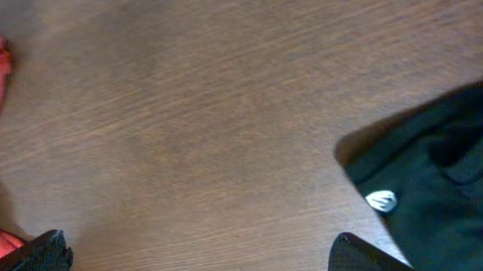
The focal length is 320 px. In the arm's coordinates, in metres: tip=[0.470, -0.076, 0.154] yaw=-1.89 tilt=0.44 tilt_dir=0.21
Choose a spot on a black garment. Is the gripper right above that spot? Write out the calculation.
Black garment: at (443, 161)
Going straight down, the gripper lands at: (247, 164)
Offset right in the image: about 0.128 m
Offset up in the image: about 0.010 m
Image right, in the arm's axes = (cos(yaw), sin(yaw)) = (cos(-1.89), sin(-1.89)) = (-0.314, -0.949)
Image up, in the arm's axes = (-sin(yaw), cos(yaw)) = (0.949, -0.314)
Move = offset right * image right + offset up * image up = 0.128 * (-0.314, -0.949) + 0.010 * (0.949, -0.314) = (-0.031, -0.125) m
Target = tip + move = (0.470, -0.076) + (-0.031, -0.125) = (0.439, -0.201) m
Distance to move = sqrt((-0.031)^2 + (-0.125)^2) = 0.129 m
Lined up (within 0.02 m)? 0.129 >= 0.02, so no
